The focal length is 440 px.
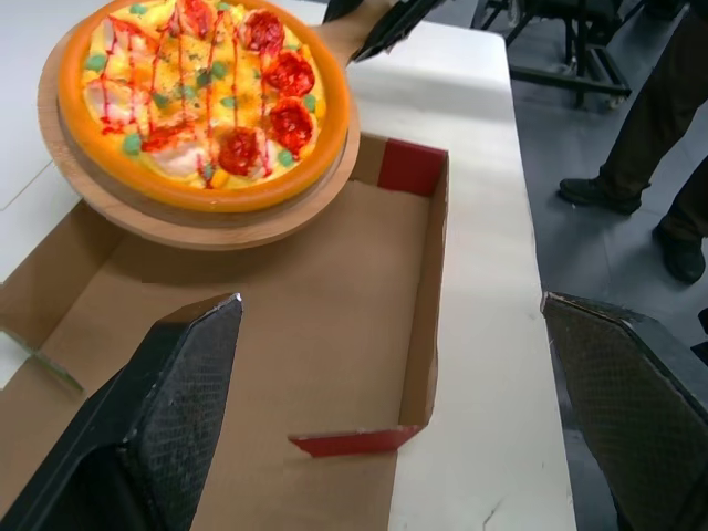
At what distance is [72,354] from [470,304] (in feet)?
0.78

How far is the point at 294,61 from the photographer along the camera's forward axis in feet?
0.89

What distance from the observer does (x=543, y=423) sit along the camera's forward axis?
245 millimetres

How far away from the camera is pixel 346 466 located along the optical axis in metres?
0.21

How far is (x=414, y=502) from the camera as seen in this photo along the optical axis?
0.21 m

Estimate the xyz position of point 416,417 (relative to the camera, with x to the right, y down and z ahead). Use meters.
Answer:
(0.030, 0.072, 0.208)

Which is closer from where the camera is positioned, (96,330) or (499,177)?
(96,330)

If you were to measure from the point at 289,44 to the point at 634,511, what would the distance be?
0.29 meters

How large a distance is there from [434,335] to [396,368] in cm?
3.6

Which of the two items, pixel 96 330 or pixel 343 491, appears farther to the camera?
pixel 96 330

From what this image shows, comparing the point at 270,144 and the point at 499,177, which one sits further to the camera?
the point at 499,177

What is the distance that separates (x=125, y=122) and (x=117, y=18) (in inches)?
2.71

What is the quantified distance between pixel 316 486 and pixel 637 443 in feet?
0.56

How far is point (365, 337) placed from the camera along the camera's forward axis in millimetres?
258

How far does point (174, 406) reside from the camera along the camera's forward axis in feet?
0.21

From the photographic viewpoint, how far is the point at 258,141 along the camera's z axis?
0.816 ft

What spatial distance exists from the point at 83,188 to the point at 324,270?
14.2cm

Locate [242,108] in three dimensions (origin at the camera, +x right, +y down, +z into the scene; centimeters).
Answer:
(-6.5, -9.2, 25.5)

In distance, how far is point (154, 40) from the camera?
25.2 cm

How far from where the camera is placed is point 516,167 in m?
0.39

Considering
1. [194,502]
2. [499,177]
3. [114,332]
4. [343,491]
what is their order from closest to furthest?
1. [194,502]
2. [343,491]
3. [114,332]
4. [499,177]

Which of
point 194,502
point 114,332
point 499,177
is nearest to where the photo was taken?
point 194,502

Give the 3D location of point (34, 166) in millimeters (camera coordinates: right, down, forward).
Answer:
(-234, -73, 317)
